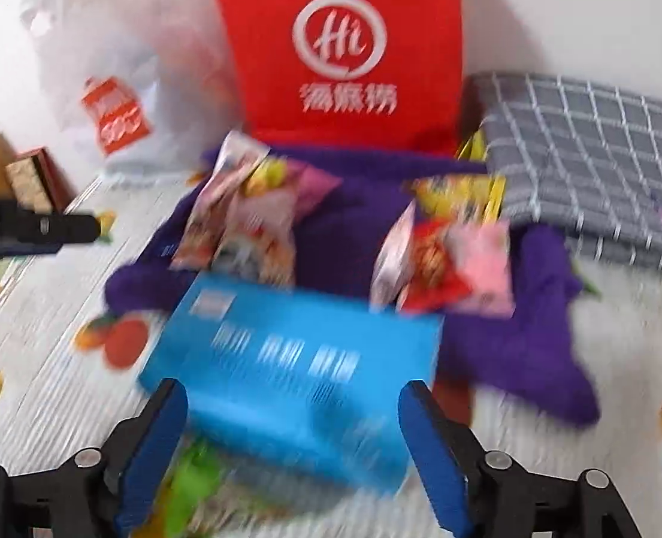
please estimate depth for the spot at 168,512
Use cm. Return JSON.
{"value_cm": 17.0}
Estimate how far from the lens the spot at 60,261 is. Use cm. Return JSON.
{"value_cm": 34.3}
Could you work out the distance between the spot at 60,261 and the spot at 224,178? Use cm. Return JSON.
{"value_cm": 23.6}
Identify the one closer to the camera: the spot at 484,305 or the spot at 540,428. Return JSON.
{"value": "spot at 540,428"}
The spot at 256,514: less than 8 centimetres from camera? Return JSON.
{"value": false}
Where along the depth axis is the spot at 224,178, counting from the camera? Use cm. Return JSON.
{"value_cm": 29.2}
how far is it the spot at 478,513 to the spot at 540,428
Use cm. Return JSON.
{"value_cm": 17.5}
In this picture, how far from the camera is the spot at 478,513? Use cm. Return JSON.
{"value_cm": 6.1}
